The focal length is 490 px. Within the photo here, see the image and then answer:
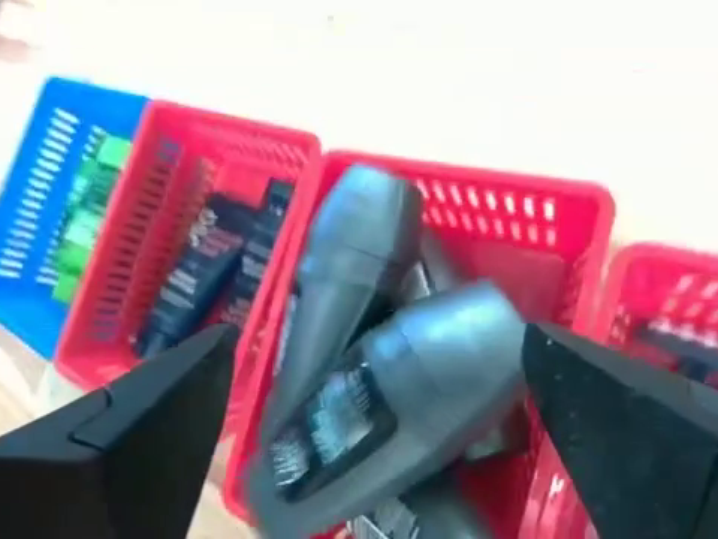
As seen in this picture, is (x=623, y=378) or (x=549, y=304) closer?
(x=623, y=378)

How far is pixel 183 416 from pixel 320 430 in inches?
3.07

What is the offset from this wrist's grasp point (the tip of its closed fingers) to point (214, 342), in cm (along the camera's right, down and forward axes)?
(-3.5, -0.4, -1.5)

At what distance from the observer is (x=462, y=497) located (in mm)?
159

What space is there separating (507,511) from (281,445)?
3.41 inches

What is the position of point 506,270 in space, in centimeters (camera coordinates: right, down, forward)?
(6.5, 0.0, 21.7)

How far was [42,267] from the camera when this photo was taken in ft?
1.090

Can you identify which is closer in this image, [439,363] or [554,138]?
[439,363]

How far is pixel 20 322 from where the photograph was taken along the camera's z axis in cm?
27.9

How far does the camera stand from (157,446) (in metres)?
0.070

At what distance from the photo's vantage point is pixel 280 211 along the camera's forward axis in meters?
0.242

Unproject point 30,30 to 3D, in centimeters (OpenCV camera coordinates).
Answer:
(-30.2, -22.0, 43.4)

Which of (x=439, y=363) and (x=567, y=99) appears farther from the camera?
(x=567, y=99)

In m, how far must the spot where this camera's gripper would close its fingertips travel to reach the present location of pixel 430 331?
0.036

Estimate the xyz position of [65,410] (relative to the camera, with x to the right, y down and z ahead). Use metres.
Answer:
(-0.041, 0.020, 0.066)

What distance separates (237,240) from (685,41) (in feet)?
0.749

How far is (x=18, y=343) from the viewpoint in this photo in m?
0.361

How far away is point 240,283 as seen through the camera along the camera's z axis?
0.256 meters

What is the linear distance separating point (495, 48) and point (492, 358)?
6.73 inches

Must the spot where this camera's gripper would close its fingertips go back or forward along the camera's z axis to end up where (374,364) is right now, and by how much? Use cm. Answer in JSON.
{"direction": "forward", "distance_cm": 3.6}

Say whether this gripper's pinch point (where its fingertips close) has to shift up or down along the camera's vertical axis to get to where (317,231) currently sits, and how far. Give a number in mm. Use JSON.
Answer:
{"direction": "up", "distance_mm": 33}

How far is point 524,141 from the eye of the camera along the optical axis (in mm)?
227

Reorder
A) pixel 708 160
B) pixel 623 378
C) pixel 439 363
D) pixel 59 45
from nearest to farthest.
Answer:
pixel 623 378
pixel 439 363
pixel 708 160
pixel 59 45

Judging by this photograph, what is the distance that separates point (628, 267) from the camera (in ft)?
0.488

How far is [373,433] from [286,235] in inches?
3.70

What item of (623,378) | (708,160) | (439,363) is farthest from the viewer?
(708,160)

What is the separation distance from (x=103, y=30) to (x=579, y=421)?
1.452 ft
